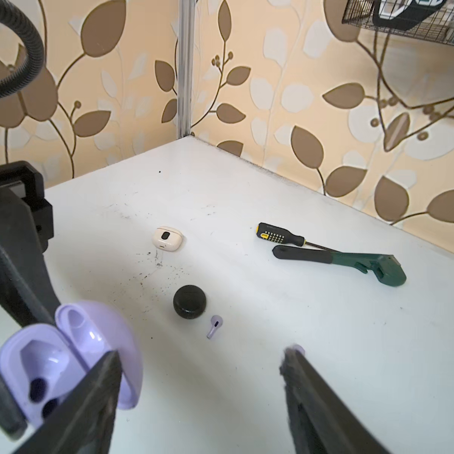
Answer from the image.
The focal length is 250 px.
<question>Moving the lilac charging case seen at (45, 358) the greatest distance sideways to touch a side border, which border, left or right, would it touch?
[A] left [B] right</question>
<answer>[B]</answer>
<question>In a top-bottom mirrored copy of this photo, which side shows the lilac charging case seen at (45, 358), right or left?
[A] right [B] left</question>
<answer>[B]</answer>
